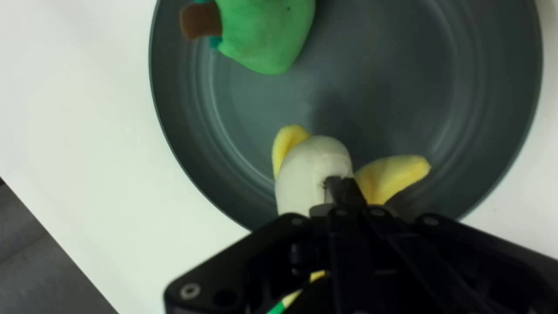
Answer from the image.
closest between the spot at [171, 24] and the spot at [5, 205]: the spot at [171, 24]
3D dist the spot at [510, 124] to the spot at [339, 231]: 15.6 cm
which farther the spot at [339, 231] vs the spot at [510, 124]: the spot at [510, 124]
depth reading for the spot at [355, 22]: 21.0 cm
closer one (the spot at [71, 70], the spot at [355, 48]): the spot at [355, 48]
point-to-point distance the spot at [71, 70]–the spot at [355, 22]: 27.7 cm
